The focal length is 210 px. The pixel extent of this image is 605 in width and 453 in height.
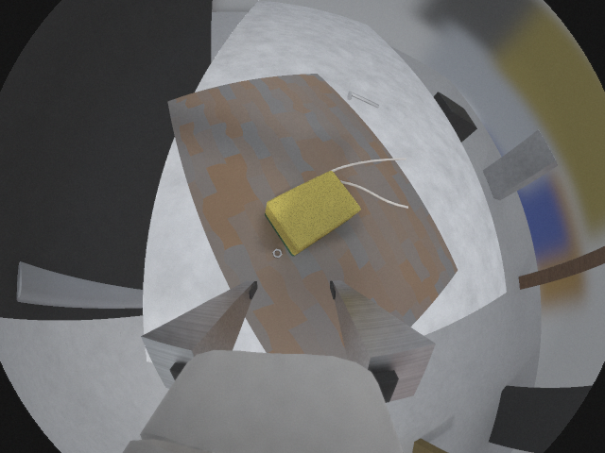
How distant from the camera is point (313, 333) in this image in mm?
216

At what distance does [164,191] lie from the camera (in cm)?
22.7

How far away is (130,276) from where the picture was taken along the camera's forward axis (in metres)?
0.52

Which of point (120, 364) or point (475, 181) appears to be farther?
point (120, 364)

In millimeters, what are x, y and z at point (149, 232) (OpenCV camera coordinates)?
(-188, 8, 206)

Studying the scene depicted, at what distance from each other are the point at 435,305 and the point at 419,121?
0.46 meters

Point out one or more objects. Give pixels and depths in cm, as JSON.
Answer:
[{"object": "hex key", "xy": [362, 99], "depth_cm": 39.3}, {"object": "sponge", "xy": [310, 211], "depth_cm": 22.7}]

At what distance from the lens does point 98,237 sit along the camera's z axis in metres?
0.36

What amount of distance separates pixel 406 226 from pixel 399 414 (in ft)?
4.33

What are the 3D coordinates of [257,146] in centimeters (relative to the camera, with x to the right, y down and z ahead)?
(-6.6, -11.7, 28.3)

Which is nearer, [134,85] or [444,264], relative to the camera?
[444,264]

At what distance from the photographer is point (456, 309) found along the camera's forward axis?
276mm

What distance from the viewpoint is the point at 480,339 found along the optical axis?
109.3 cm

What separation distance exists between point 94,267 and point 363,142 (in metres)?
0.70

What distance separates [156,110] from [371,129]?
0.81 meters

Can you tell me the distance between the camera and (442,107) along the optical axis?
0.90 m

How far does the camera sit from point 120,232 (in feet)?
1.53

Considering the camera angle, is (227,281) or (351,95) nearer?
(227,281)
